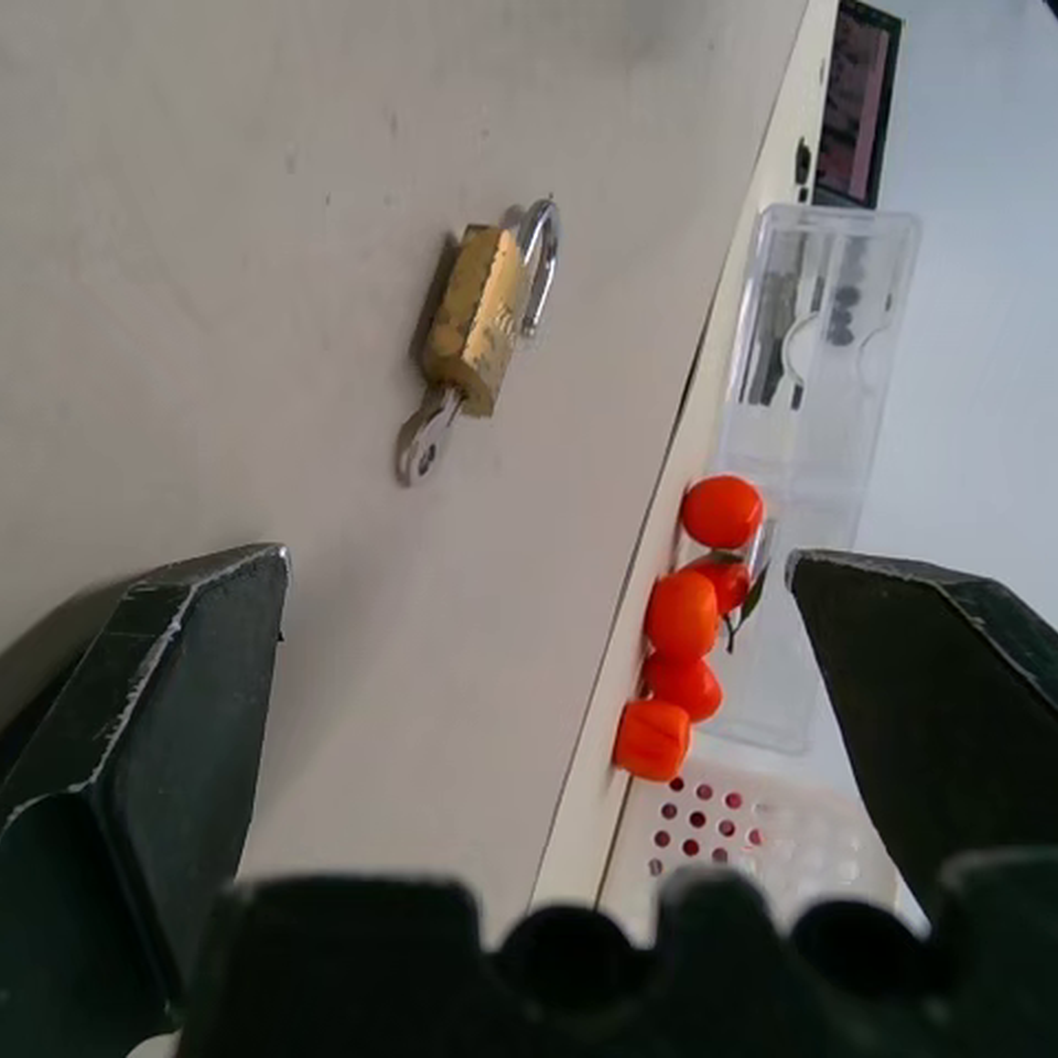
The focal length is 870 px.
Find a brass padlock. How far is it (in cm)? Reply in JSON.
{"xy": [503, 274], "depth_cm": 13.1}
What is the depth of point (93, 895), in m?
0.060
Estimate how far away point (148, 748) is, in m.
0.062
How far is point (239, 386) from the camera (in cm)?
9.4
